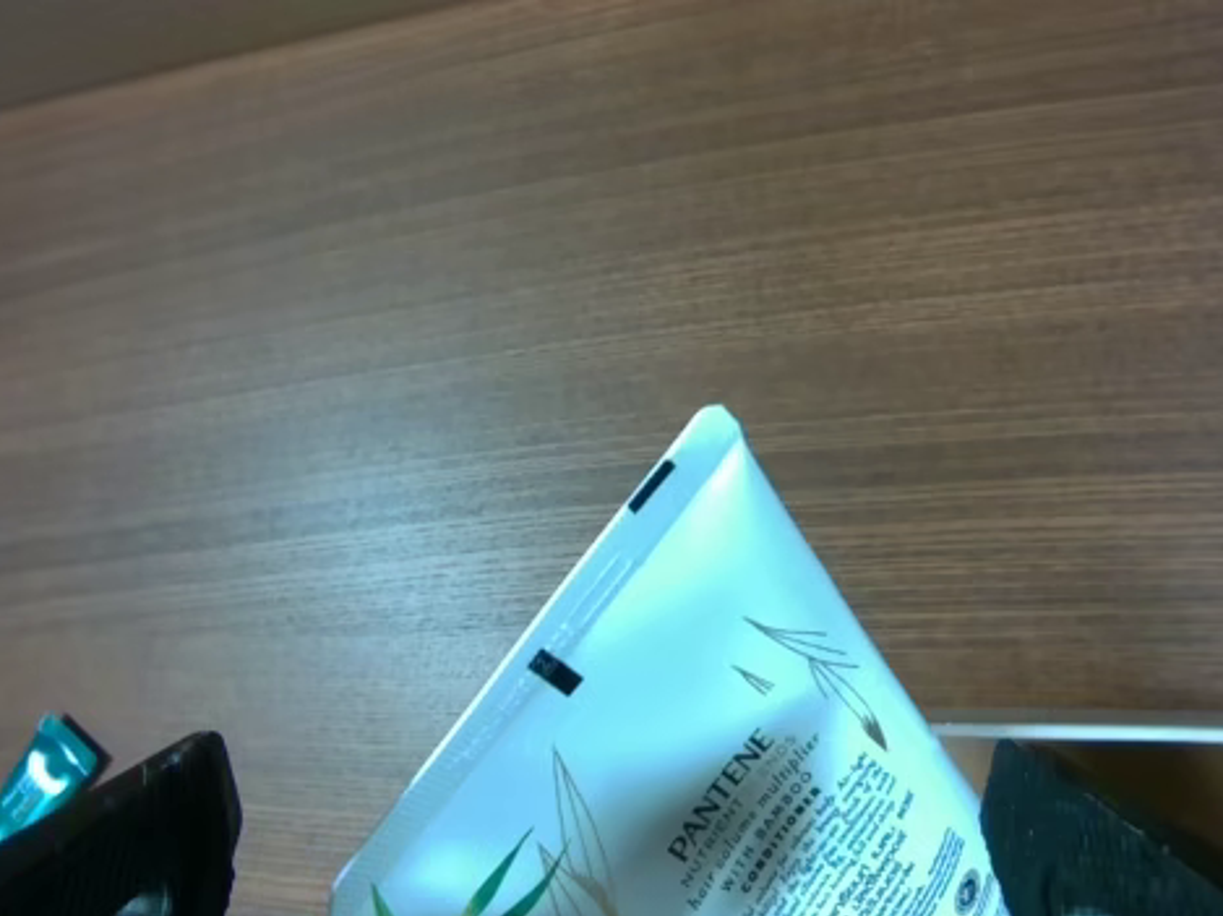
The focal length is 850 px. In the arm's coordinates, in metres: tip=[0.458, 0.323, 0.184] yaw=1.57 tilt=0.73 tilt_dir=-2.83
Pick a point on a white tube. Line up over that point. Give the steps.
White tube: pixel (687, 784)
Going straight down, the gripper lands at: (667, 764)
Offset right in the picture ≈ 0.002 m
Offset up in the picture ≈ -0.003 m
Picture right, in the arm's axes = (cos(yaw), sin(yaw)) = (cos(1.57), sin(1.57)) = (0.001, 1.000)
Picture up, in the arm's axes = (-sin(yaw), cos(yaw)) = (-1.000, 0.001)
Move = offset right * picture right + offset up * picture up = 0.002 * (0.001, 1.000) + (-0.003) * (-1.000, 0.001) = (0.003, 0.002) m
New position = tip + move = (0.458, 0.323) + (0.003, 0.002) = (0.461, 0.325) m
Length of the move = sqrt(0.003^2 + 0.002^2) = 0.004 m
Already lined up (within 0.02 m)? 0.004 < 0.02, so yes
